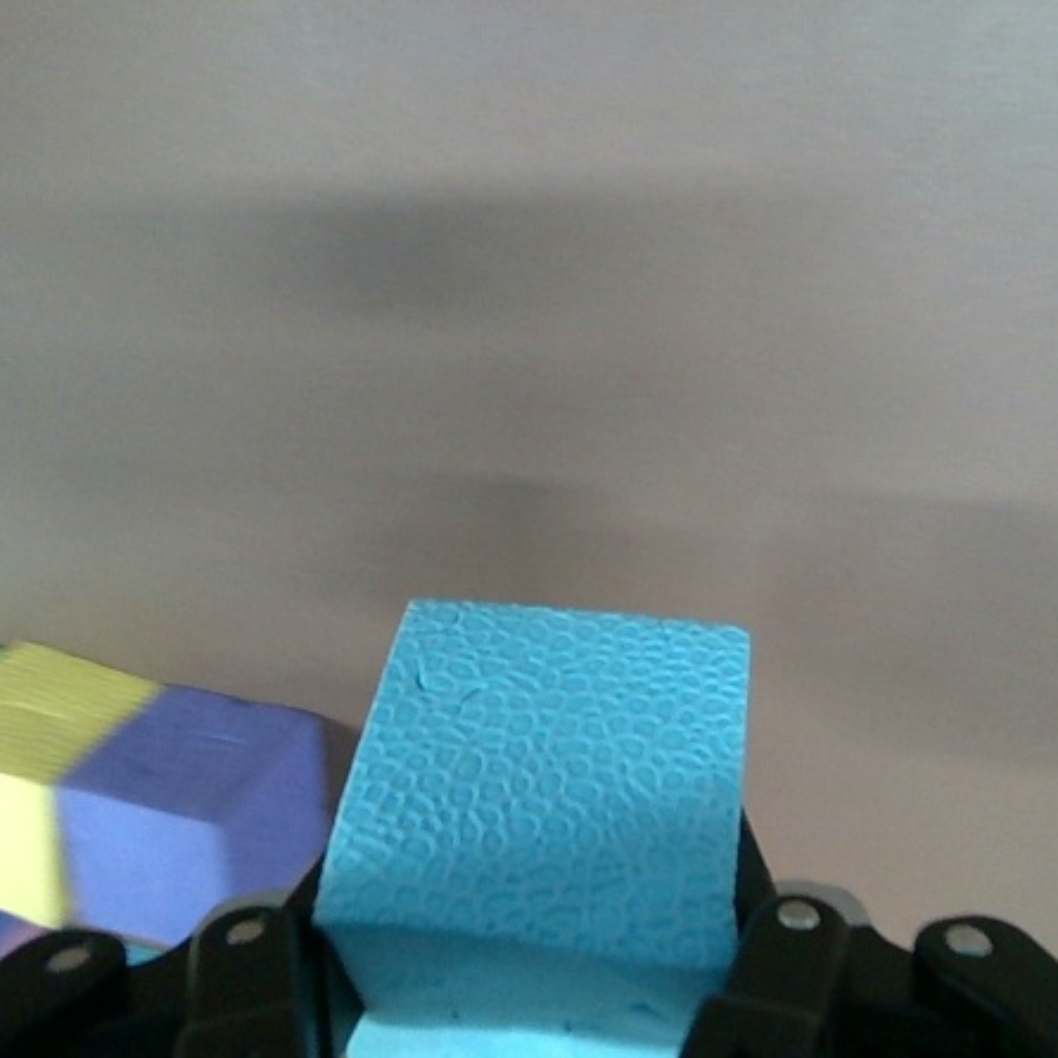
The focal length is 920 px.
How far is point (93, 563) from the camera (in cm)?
32.1
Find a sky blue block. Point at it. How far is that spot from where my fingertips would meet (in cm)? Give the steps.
Where the fingertips would meet: at (549, 826), depth ≈ 16.4 cm
Sky blue block: at (534, 850), depth ≈ 12.0 cm
Forward = object depth - fingertip depth = 12.0 - 16.4 = -4.4 cm
Right of the fingertips ≈ 0.1 cm
Down from the fingertips ≈ -1.3 cm
Distance = sqrt(forward^2 + right^2 + down^2) = sqrt((-4.4)^2 + 0.1^2 + (-1.3)^2) = 4.6 cm
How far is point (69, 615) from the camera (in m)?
0.333
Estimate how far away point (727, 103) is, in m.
0.227
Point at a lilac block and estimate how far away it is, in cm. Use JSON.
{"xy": [202, 807], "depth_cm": 28.0}
